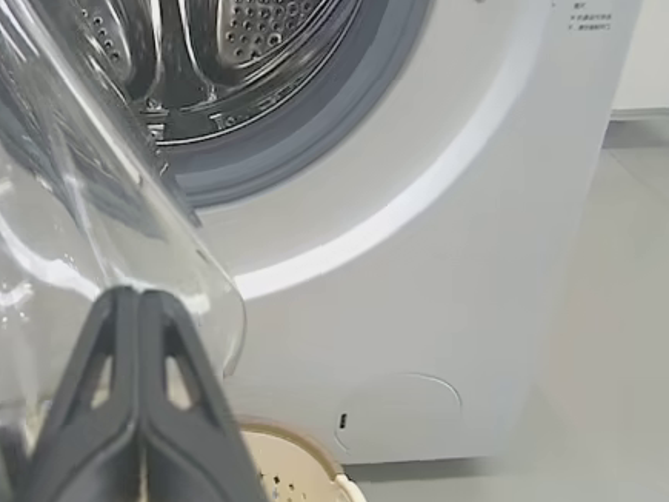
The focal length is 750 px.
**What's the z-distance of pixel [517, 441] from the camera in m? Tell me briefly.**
Looking through the camera, pixel [517, 441] is about 0.806m away.

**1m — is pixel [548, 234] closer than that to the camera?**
yes

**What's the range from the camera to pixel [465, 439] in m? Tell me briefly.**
Looking through the camera, pixel [465, 439] is about 0.725m away.

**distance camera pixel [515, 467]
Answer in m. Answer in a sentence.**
The distance between the camera and pixel [515, 467] comes out to 0.778m.

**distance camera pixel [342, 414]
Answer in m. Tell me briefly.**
The camera sees pixel [342, 414] at a depth of 0.674m.

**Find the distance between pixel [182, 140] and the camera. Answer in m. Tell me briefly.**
Pixel [182, 140] sits 0.530m from the camera.

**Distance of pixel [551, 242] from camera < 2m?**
yes

